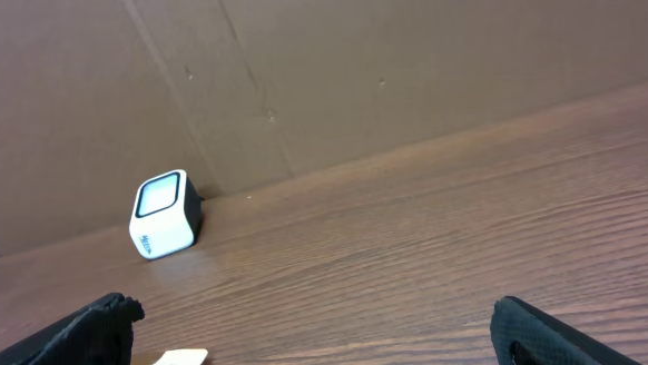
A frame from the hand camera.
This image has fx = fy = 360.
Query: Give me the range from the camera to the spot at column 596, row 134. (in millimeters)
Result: 462 millimeters
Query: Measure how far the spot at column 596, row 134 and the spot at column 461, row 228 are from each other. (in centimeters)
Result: 24.2 centimeters
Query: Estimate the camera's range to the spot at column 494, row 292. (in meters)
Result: 0.304 meters
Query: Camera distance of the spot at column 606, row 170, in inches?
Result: 15.4 inches
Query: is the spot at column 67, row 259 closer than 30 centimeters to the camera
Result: Nope
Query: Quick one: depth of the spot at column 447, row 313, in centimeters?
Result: 30.1 centimeters
